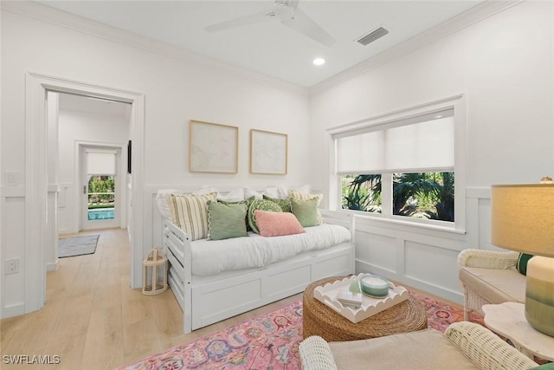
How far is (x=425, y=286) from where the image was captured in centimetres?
249

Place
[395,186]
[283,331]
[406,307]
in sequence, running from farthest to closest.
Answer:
[395,186]
[283,331]
[406,307]

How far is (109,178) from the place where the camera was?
5816mm

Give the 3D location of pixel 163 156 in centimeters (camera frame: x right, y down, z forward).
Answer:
(-129, -32, 269)

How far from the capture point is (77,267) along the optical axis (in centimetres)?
310

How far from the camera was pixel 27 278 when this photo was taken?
6.76ft

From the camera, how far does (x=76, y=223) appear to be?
16.7 ft

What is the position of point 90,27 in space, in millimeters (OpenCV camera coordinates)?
(-1791, -1512, 2287)

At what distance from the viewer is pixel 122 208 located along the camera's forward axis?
227 inches

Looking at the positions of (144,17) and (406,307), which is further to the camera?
(144,17)

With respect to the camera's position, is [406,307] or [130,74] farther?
[130,74]

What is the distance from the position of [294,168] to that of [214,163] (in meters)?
1.31

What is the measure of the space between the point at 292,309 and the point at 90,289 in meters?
2.10

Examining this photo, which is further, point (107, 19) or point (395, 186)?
point (395, 186)

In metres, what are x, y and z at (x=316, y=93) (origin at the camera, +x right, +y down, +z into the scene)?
(0.62, -1.45, 3.77)

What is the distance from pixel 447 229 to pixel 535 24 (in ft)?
5.82

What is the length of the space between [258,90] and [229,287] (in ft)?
8.49

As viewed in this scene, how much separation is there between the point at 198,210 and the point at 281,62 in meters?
2.12

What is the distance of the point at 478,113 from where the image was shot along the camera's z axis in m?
2.14

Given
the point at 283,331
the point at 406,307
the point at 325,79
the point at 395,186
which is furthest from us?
the point at 325,79

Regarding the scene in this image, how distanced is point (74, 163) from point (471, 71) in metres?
6.80

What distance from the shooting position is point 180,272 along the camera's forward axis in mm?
2008

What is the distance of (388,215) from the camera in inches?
116
